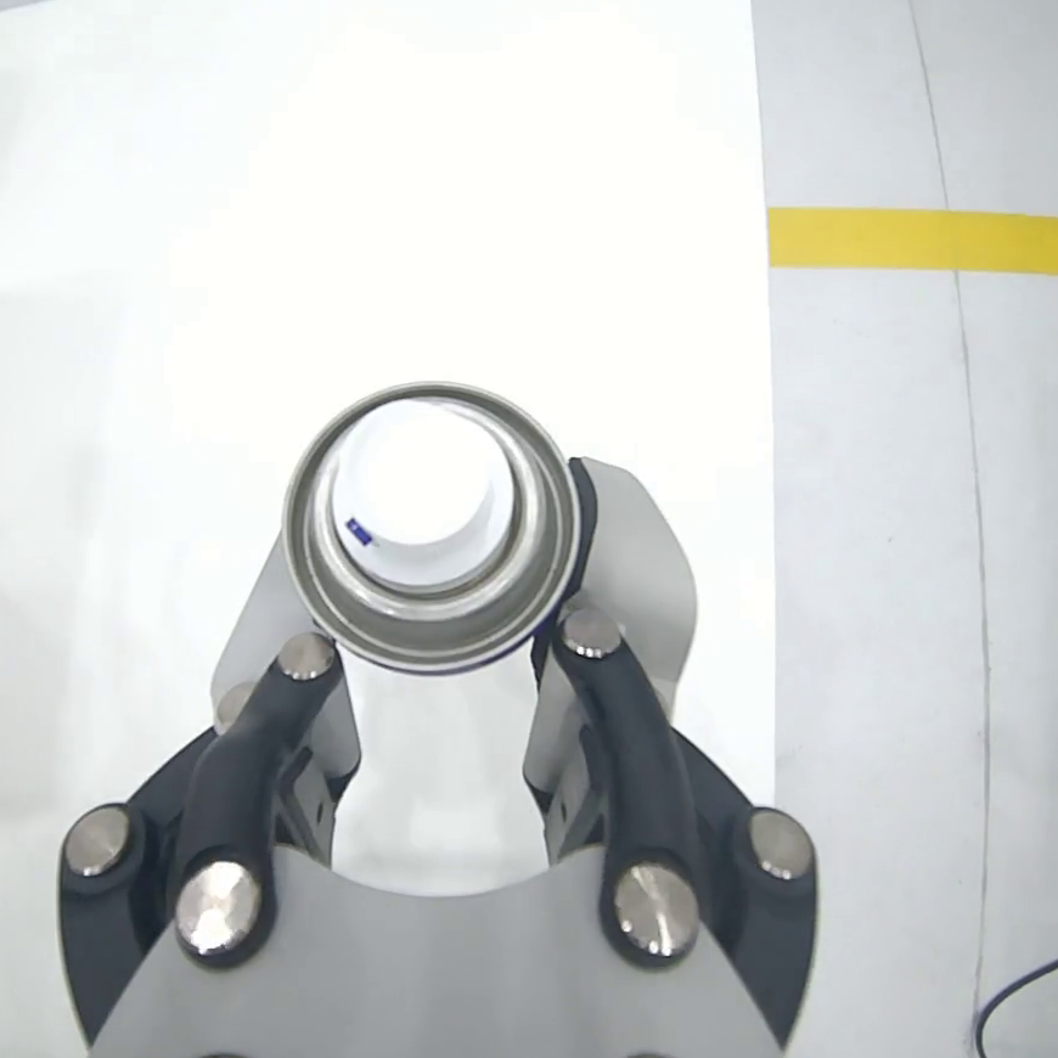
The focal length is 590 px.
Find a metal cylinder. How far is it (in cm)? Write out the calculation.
Position in the image: (452, 626)
Endpoints: (283, 528), (579, 528)
Size in the image = 579 − 283 = 296 px
Actual size ≈ 4.6 cm
Distance = focal length × actual size ÷ size in the image = 590 × 4.6 ÷ 296 = 9.2 cm
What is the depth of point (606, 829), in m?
0.068
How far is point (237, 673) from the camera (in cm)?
9.3
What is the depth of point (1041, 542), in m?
0.713
